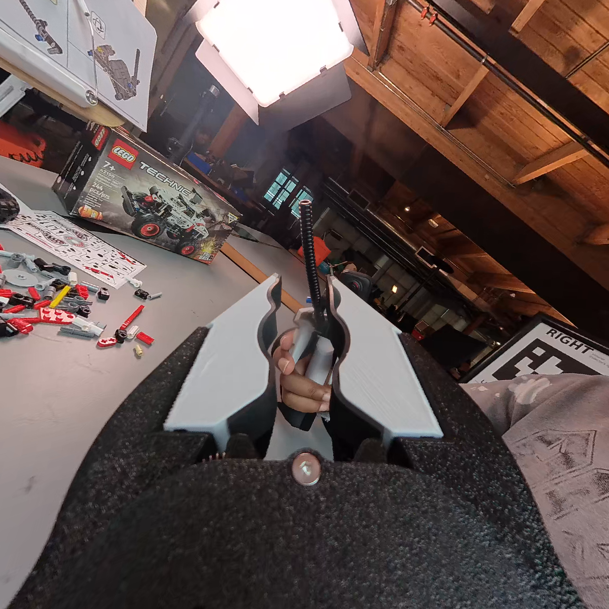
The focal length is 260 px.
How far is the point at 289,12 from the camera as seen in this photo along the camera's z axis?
0.475 m

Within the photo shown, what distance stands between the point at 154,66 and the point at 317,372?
17.488 ft

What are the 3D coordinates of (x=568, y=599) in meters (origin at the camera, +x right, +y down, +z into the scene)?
(0.041, 0.046, 0.040)

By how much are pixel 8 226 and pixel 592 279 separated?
5419mm

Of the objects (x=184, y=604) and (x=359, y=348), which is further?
(x=359, y=348)

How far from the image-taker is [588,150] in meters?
2.223

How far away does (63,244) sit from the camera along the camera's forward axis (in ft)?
1.027

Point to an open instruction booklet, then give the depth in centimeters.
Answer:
(82, 42), 26.5 centimeters

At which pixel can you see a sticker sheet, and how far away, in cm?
(72, 244), 32.6 cm

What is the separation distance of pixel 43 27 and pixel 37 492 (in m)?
0.380

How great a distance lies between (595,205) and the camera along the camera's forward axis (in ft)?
10.523

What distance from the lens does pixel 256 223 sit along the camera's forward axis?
15.400 ft

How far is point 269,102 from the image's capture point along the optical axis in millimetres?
663

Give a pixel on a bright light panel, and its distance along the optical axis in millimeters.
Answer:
[273,46], 538 millimeters

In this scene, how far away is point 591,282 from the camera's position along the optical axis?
355.5cm

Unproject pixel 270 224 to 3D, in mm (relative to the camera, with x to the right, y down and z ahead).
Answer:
(-632, -1484, 4735)

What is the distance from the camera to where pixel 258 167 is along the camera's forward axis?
15.120 feet

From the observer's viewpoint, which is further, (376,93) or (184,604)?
(376,93)

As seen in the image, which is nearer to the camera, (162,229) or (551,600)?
(551,600)

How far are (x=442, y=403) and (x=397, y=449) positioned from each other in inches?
0.73
